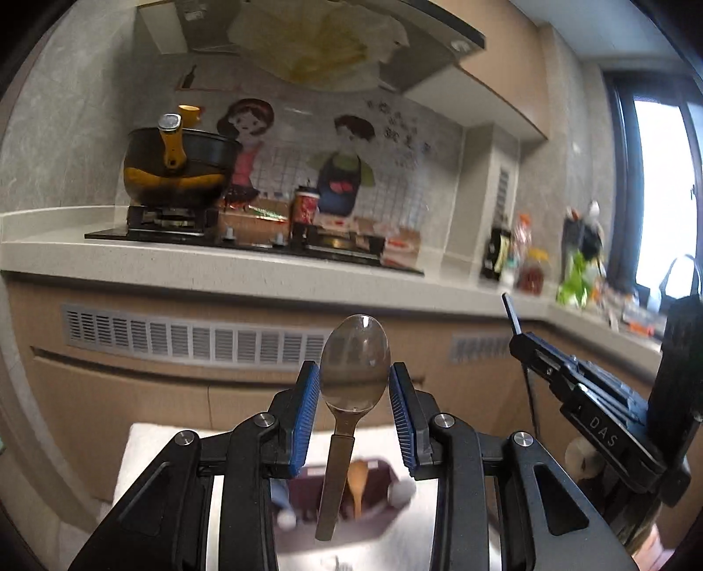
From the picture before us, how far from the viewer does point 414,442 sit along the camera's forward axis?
0.241 ft

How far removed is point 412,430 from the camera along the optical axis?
0.078 metres

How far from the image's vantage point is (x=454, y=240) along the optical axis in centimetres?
110.8

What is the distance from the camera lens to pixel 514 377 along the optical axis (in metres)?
0.725

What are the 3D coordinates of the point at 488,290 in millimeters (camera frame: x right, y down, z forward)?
(291, -13, 525)

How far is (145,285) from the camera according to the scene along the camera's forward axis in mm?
317

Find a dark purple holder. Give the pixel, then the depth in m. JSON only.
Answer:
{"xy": [387, 472], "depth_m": 0.314}

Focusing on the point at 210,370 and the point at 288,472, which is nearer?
the point at 288,472

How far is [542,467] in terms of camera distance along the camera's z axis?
5.2 cm

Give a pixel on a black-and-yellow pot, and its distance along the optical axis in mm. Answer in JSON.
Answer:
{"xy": [176, 167], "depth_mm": 382}

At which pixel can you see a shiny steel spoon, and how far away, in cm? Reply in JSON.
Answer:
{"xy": [355, 365], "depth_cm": 11.7}

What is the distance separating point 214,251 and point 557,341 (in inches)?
33.69

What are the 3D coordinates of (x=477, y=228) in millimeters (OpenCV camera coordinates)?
(505, -276, 986)

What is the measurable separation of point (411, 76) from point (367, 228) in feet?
2.070

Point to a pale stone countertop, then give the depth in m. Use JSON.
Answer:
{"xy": [185, 259], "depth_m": 0.311}

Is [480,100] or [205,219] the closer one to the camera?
[205,219]

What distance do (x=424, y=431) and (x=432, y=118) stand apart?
1252 millimetres

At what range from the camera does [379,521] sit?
0.804 ft

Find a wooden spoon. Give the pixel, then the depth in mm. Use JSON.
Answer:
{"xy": [357, 483], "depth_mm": 287}

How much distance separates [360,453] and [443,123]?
1.263 meters

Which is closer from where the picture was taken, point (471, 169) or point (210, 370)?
point (210, 370)

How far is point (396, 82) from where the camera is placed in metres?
0.782
